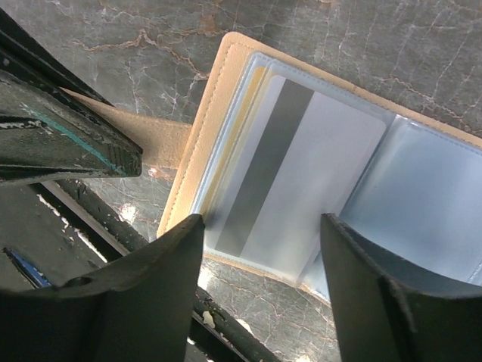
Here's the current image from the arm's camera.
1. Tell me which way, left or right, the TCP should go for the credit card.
Right.
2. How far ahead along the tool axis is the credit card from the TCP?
About 1.6 cm.
